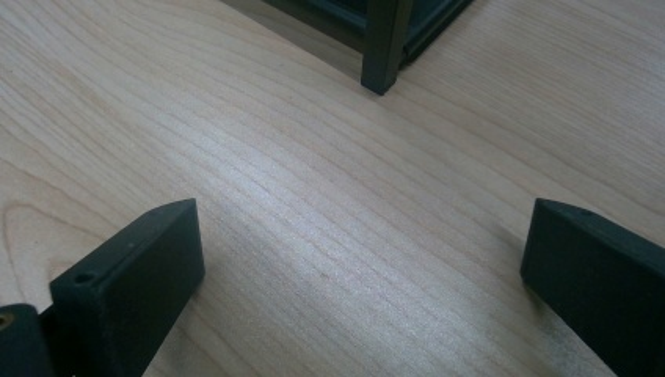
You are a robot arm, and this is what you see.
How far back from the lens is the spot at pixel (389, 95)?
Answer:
roughly 4.7 inches
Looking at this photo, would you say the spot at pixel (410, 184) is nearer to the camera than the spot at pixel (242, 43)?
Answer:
yes
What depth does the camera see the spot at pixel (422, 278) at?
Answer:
roughly 3.5 inches
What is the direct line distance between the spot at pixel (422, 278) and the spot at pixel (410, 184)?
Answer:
roughly 1.1 inches
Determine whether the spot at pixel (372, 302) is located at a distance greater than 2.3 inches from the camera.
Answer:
yes
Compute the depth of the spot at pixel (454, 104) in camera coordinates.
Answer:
roughly 4.6 inches
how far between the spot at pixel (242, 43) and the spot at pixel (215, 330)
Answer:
roughly 4.0 inches
